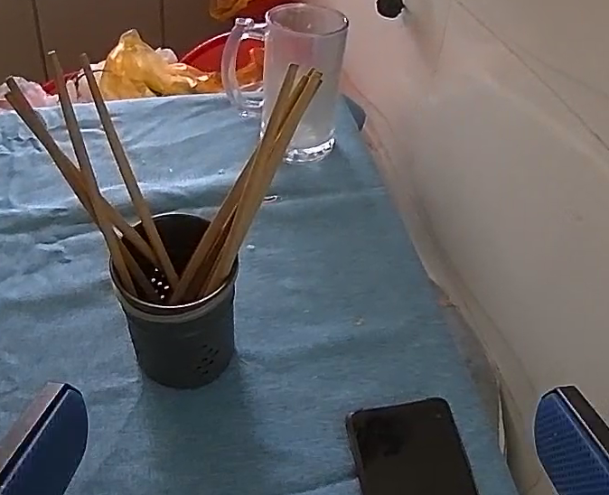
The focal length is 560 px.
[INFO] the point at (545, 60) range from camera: 17.6in
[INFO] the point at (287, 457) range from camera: 14.1in
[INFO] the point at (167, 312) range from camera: 12.6in
